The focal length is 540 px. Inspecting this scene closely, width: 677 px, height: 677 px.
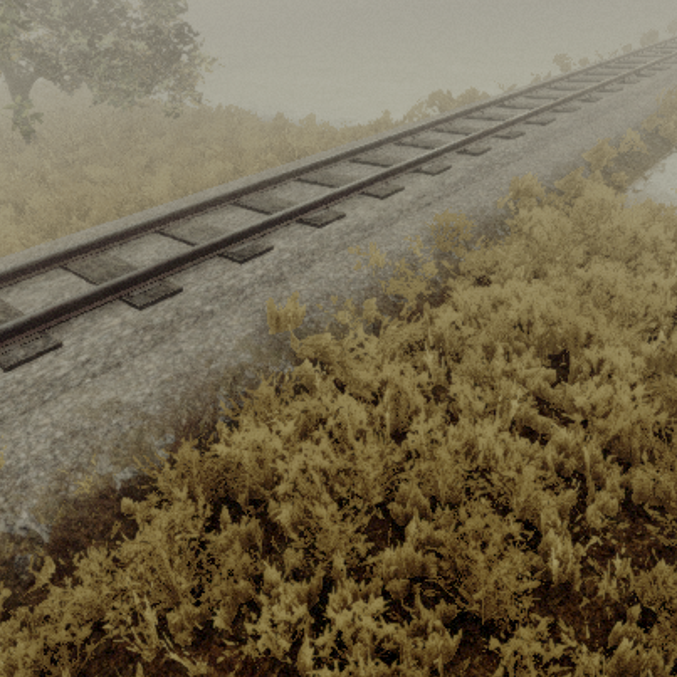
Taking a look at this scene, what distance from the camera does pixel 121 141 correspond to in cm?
1507

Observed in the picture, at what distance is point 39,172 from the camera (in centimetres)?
1207

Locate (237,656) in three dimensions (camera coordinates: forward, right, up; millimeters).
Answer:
(3488, -633, -2045)

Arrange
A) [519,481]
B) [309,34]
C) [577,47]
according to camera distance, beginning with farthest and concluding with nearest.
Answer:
[309,34] → [577,47] → [519,481]

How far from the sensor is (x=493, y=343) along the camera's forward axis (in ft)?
18.7

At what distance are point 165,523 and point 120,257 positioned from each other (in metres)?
4.72

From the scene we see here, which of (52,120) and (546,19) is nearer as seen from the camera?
(52,120)

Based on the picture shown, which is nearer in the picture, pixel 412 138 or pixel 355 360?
pixel 355 360

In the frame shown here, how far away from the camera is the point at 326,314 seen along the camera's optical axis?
6.12 m

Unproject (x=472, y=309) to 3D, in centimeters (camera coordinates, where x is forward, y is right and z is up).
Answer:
(596, 154, 32)

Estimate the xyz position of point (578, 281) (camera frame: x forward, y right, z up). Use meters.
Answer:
(6.29, 2.92, 0.69)

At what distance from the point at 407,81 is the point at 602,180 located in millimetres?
19031

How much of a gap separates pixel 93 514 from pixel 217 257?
3793 millimetres

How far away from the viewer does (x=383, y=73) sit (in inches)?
1145

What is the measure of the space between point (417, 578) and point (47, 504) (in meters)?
2.85

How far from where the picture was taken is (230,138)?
50.6 feet

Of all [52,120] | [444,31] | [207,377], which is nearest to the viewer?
[207,377]

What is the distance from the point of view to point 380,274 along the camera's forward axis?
267 inches

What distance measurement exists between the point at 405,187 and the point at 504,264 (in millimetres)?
2716

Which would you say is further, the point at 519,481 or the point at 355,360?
the point at 355,360
